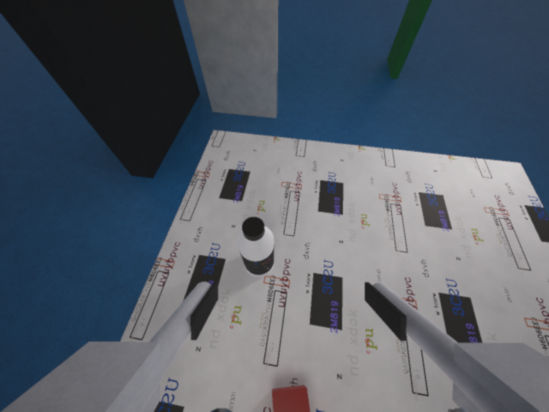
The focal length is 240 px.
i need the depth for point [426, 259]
17.0 in

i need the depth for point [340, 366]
13.7 in

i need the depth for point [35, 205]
50.0 in

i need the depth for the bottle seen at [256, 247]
12.7 in

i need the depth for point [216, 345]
14.3 in

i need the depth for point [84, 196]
51.1 in

